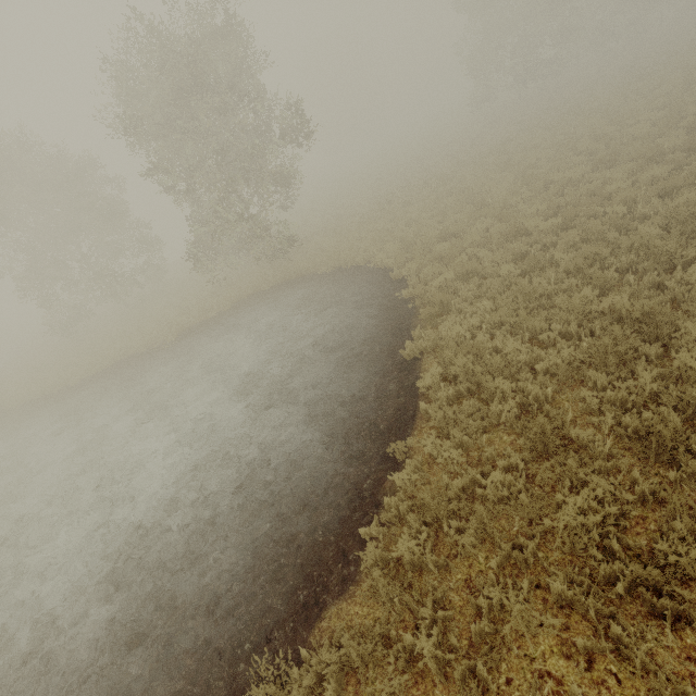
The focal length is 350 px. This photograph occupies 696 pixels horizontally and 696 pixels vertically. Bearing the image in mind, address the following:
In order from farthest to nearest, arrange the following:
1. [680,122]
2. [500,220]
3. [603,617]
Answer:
[680,122] > [500,220] > [603,617]

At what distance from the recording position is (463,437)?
564 cm

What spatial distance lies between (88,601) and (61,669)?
1.02 meters

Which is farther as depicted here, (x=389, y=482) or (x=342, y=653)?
(x=389, y=482)

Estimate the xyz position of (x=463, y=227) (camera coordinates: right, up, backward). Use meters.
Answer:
(4.26, 4.42, -12.79)

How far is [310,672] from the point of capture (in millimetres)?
3963

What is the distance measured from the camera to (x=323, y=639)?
4.43 m

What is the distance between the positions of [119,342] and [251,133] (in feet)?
45.4

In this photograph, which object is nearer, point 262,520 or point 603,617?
point 603,617

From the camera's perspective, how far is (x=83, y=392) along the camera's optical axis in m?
16.4

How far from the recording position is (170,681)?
189 inches

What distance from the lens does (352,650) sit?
12.5 feet

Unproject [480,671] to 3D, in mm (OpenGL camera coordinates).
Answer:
(1313, -3216, -3459)

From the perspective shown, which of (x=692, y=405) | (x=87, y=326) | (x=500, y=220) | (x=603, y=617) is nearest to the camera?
(x=603, y=617)

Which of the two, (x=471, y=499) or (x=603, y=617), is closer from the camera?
(x=603, y=617)

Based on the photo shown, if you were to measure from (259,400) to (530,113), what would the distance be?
1227 inches

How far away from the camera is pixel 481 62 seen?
32188mm

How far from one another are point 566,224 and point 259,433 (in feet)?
34.6

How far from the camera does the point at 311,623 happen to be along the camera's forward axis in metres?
4.65

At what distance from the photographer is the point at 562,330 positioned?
6926 millimetres

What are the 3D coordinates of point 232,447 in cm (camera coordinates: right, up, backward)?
(-285, -245, -856)

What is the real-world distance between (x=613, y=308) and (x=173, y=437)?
36.6 feet

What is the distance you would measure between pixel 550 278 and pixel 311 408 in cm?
647
